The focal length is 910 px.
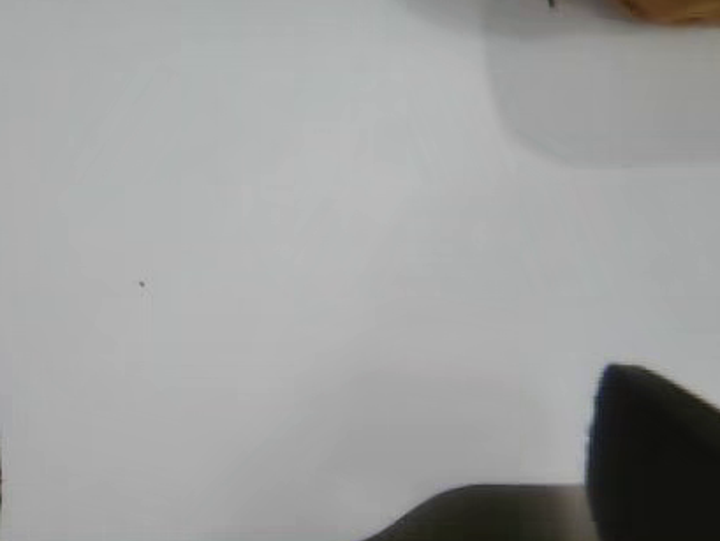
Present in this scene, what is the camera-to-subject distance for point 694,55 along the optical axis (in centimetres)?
39.7

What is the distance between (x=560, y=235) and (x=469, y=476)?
0.103 meters

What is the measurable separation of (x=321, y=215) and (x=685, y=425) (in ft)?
0.873

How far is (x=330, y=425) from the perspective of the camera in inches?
13.65

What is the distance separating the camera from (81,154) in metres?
0.353

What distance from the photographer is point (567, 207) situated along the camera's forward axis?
0.377 meters

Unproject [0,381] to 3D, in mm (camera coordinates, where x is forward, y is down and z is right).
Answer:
(333, 41, -133)

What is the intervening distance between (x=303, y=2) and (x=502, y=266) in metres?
0.137

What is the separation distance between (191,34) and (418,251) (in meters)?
0.129

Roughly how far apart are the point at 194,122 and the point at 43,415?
0.127 metres

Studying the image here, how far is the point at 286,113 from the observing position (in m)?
0.368

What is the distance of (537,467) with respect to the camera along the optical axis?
35.6cm

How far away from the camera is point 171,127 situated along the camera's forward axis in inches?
14.17

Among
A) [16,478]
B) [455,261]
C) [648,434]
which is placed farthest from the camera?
[455,261]

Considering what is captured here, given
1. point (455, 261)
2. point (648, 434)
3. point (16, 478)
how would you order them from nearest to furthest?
1. point (648, 434)
2. point (16, 478)
3. point (455, 261)

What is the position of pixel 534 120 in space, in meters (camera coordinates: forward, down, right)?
(0.382, -0.062, 0.072)

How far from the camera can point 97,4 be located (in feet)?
1.199

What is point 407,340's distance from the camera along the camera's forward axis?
1.171ft

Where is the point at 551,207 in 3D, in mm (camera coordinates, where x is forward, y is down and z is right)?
(376, -26, 78)

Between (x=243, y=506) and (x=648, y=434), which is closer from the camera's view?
(x=648, y=434)

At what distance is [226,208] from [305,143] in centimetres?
4.2

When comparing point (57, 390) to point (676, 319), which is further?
point (676, 319)
